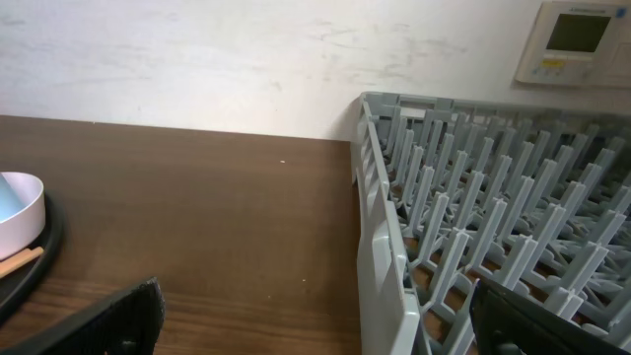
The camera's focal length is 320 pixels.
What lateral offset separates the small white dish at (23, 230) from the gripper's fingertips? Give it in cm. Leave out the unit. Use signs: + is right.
-27.7
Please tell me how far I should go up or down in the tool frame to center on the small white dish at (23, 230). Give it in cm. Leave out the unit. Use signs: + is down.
10.1
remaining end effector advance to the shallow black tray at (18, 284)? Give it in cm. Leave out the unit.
14.1
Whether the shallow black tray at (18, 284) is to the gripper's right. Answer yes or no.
no
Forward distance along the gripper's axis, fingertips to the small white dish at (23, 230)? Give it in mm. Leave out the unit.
179
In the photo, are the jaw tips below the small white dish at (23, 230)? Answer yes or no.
yes
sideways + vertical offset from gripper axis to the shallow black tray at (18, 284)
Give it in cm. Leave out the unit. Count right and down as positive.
(-26.0, 13.1)
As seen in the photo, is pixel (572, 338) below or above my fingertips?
below
